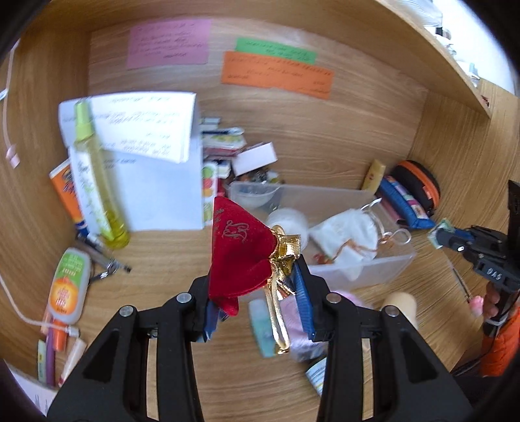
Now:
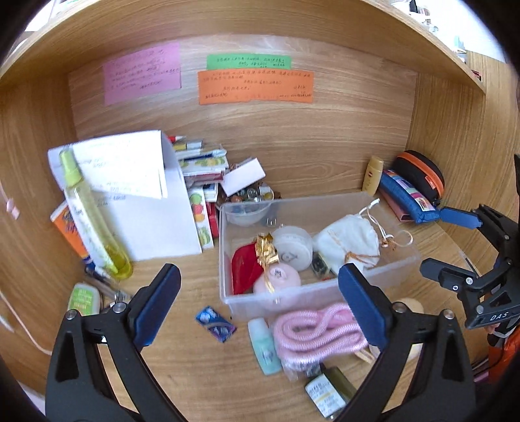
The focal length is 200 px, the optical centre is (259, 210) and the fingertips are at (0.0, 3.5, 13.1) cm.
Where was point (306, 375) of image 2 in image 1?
[310, 357]
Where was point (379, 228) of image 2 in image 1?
[379, 224]
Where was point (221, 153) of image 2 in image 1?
[238, 132]
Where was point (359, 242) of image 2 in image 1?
[360, 234]
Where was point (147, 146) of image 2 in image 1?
[177, 106]
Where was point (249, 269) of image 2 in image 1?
[255, 248]
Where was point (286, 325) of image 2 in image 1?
[290, 307]
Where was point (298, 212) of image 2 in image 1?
[302, 200]
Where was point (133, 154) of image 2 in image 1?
[159, 114]
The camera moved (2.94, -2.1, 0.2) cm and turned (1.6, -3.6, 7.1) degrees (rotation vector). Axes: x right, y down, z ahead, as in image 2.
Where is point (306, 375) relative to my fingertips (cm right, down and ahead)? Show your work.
Match in image 1: (310, 357)
Lens distortion: too large to triangulate
Estimated depth ≈ 13.6 cm
Right of the camera ≈ 4.5 cm
Down from the camera ≈ 15.6 cm
Offset = (right, down, depth) − fingertips = (4.5, 15.6, 13.6) − (0.0, 3.5, 13.1) = (4.5, 12.1, 0.5) cm
Between the fingers? no
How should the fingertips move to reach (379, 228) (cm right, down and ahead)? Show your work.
Match in image 1: (379, 224)
Lens distortion: too large to triangulate
Estimated depth ≈ 26.5 cm
Right of the camera ≈ 18.3 cm
Down from the camera ≈ 2.8 cm
Offset = (right, down, depth) − fingertips = (18.3, 2.8, 26.5) − (0.0, 3.5, 13.1) = (18.3, -0.7, 13.4) cm
Between the fingers? no
